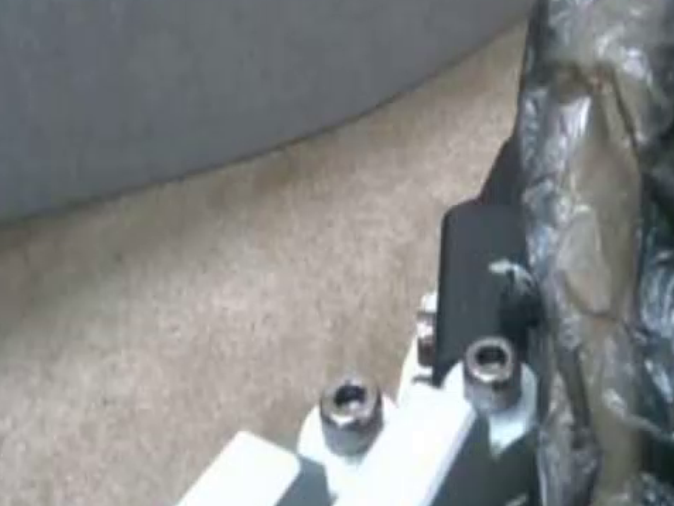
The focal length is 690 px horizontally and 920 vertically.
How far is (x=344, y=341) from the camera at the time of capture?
516mm

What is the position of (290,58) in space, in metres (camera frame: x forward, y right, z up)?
(0.575, -0.036, 0.120)

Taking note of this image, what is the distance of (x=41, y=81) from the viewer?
20.46 inches

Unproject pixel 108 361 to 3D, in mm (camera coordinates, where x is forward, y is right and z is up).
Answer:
(519, -157, -56)

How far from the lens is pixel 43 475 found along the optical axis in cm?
47.7

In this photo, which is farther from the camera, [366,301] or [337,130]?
[337,130]

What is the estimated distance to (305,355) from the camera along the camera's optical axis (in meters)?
0.512

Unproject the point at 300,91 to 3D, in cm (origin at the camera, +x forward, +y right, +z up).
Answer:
(59.7, -2.9, 10.4)

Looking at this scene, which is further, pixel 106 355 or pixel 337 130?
pixel 337 130

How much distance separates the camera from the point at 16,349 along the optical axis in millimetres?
529

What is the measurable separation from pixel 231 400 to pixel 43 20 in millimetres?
231

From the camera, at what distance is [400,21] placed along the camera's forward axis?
60.8 centimetres

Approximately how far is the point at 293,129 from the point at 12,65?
8.42 inches

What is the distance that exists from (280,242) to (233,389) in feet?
0.345

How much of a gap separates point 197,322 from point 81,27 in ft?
0.575

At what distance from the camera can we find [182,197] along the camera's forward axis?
1.963 ft

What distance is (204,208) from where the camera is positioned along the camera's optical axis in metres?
0.592

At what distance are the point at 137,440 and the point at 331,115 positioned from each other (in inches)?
10.40

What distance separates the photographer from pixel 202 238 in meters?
0.574

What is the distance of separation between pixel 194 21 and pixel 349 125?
0.543 ft
